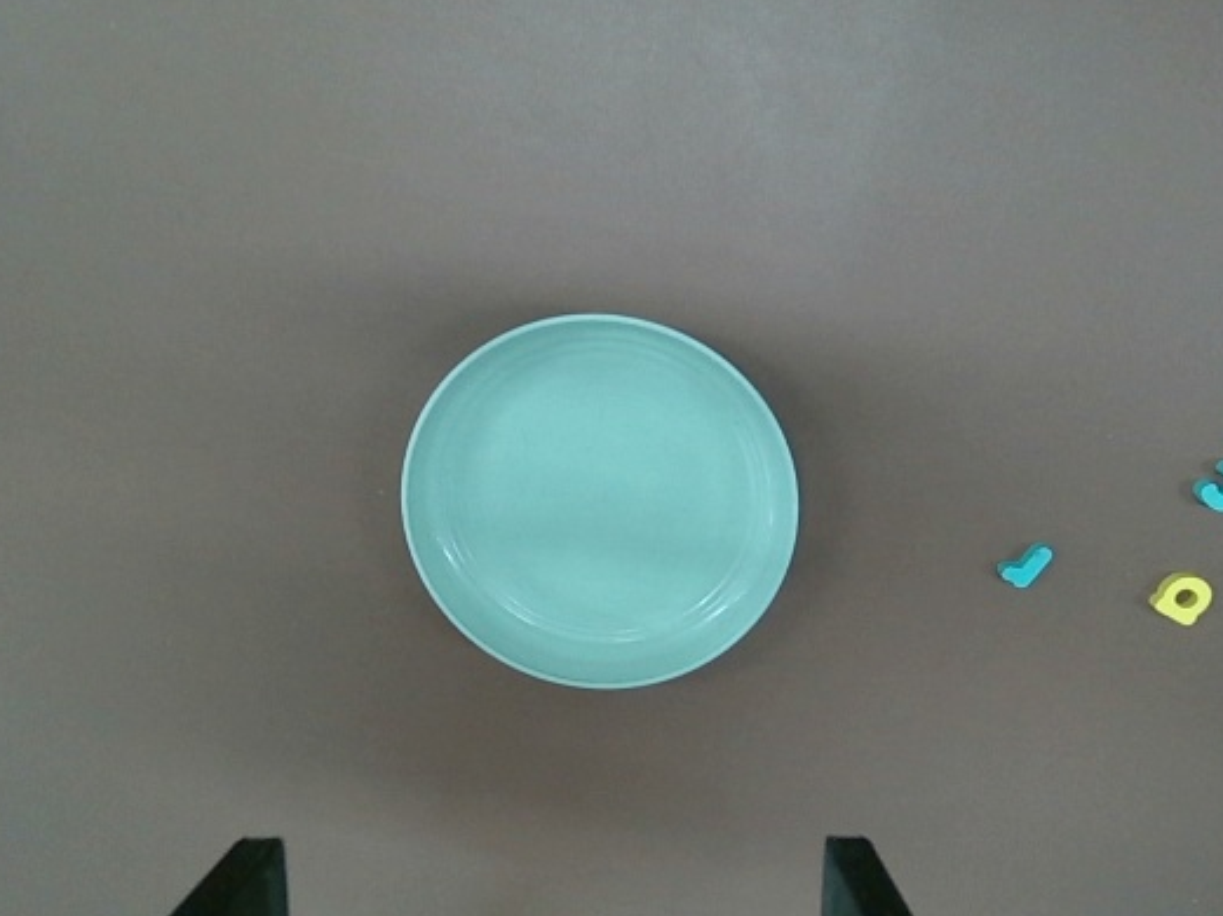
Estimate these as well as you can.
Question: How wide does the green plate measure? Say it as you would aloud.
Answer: One hundred ninety-five millimetres.

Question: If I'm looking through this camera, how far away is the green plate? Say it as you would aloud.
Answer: Four hundred sixty-seven millimetres.

